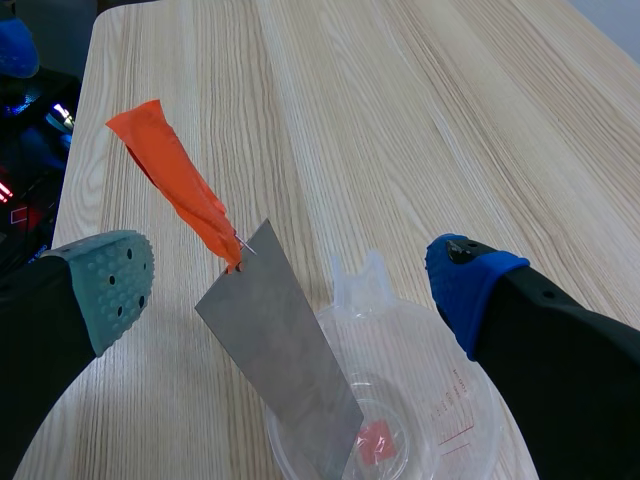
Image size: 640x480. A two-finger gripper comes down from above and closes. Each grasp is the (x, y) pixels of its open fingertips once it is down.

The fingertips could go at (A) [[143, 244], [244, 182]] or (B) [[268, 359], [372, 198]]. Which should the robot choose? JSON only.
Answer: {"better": "A", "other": "misses"}

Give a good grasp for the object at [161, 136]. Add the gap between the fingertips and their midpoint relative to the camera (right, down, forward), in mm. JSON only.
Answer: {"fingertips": [[145, 246], [244, 182]], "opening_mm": 37, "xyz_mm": [-41, -8, 124]}

